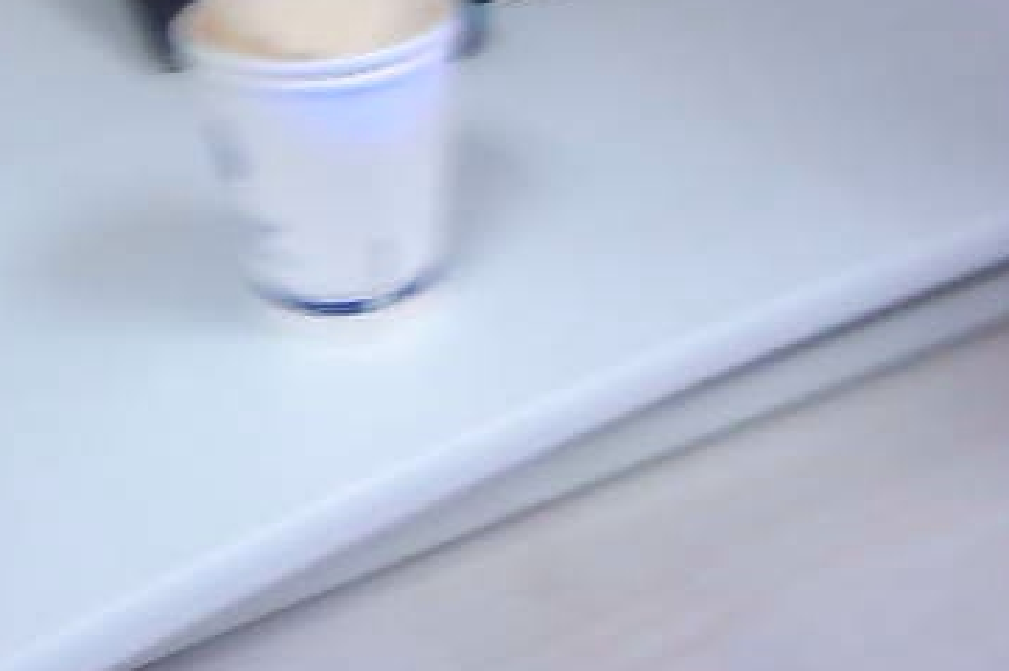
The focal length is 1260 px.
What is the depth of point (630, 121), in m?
0.468
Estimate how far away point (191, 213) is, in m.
0.438
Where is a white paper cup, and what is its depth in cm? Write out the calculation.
Position in the image: (331, 146)
Endpoints: (216, 164), (451, 126)
Span in pixels = √((451 - 216)² + (164 - 126)²) = 238 px
True span ≈ 6.5 cm
Depth = focal length × true span / span in pixels = 1260 × 6.5 / 238 = 34.4 cm
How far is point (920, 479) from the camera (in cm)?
38.4
